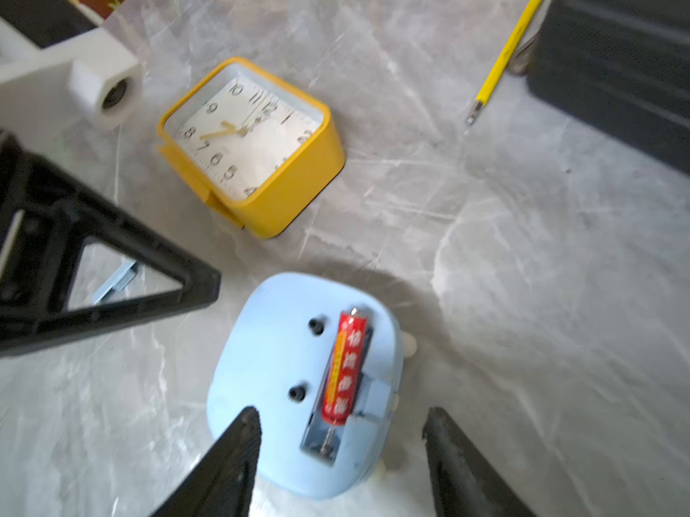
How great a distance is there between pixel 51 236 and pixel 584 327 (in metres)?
0.24

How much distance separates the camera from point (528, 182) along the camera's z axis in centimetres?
19.4

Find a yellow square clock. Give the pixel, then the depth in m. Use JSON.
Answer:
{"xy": [254, 147], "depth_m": 0.226}

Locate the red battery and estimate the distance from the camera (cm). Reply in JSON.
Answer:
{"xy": [343, 366], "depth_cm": 13.0}

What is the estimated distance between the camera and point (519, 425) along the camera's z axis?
14.5 cm

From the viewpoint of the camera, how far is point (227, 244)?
23.2 centimetres

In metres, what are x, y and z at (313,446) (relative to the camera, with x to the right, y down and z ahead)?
(-0.014, 0.078, 0.130)

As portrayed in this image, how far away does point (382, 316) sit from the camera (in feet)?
0.47

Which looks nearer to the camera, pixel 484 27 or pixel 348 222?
pixel 348 222

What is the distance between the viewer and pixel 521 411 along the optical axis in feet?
0.48

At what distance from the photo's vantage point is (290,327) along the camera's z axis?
0.496 ft

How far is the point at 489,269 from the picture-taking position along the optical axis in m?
0.18

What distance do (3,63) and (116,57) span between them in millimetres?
39

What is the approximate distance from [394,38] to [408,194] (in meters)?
0.17

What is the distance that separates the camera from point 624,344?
0.486ft

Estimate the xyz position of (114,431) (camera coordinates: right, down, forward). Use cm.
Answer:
(-15.6, 10.9, 19.4)

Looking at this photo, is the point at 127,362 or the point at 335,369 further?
the point at 127,362

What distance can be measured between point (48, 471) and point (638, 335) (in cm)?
36.4

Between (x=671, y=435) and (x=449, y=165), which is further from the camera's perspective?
(x=449, y=165)
